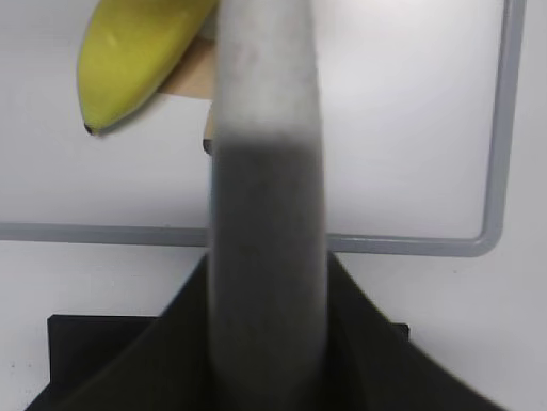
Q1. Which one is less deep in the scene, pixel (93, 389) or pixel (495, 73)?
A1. pixel (93, 389)

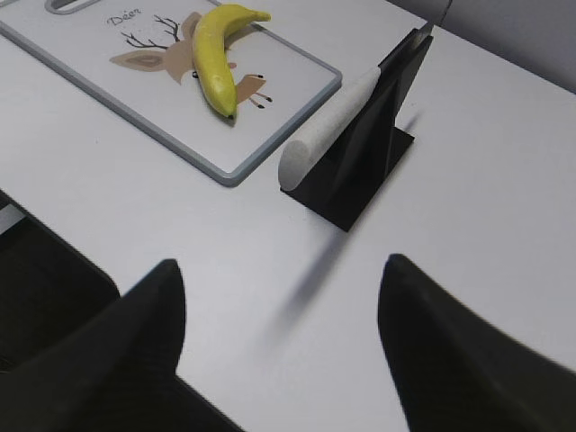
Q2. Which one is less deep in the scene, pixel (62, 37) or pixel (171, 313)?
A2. pixel (171, 313)

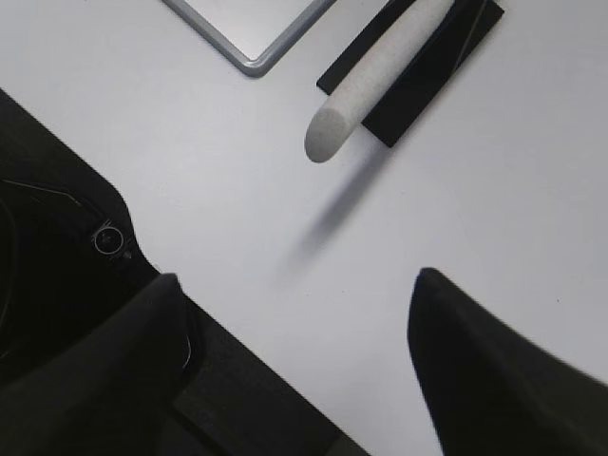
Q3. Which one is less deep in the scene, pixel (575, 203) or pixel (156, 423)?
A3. pixel (156, 423)

